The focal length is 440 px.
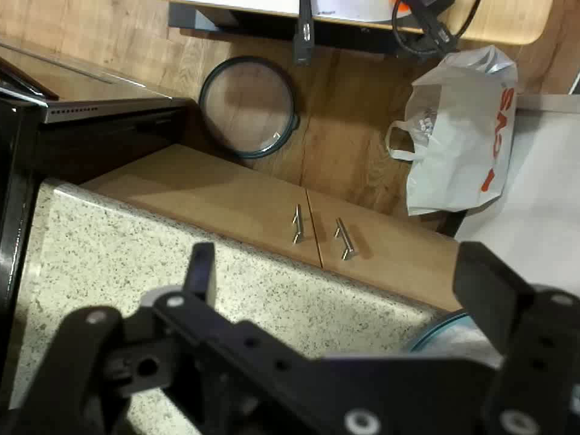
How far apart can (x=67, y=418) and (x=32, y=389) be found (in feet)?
0.04

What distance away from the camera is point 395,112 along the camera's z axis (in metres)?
1.38

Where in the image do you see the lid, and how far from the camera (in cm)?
(434,332), 59.0 cm

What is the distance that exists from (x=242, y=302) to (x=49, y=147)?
0.33m

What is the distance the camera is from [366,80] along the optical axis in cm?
136.0

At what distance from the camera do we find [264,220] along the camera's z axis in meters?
0.83

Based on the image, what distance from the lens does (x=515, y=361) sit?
9.0 centimetres

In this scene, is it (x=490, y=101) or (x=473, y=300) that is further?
(x=490, y=101)

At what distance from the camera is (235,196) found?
0.93m

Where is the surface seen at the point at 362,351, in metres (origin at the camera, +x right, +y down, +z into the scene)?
(0.097, 0.183, 0.611)

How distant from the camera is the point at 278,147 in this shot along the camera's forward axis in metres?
1.38

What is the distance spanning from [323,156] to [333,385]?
53.26 inches

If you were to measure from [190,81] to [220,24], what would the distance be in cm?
20.8

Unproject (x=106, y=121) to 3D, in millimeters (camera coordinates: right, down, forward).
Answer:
(-314, -164, 738)

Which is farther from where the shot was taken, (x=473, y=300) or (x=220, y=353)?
(x=473, y=300)

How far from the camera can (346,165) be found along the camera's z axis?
4.644 ft

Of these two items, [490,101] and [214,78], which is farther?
[214,78]

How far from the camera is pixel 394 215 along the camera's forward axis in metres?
1.45
